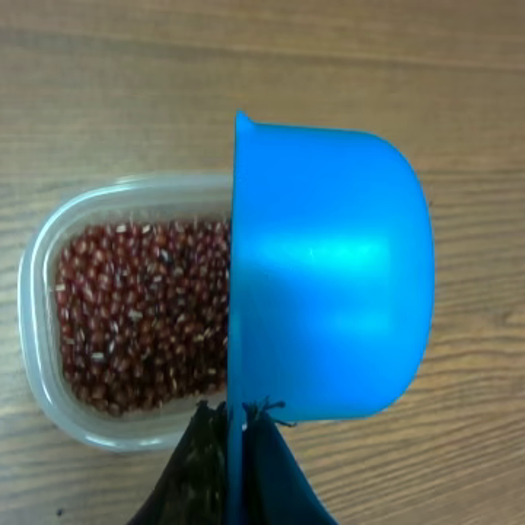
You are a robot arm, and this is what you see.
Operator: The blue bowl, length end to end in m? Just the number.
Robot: 0.065
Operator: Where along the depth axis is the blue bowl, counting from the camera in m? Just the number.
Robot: 0.095
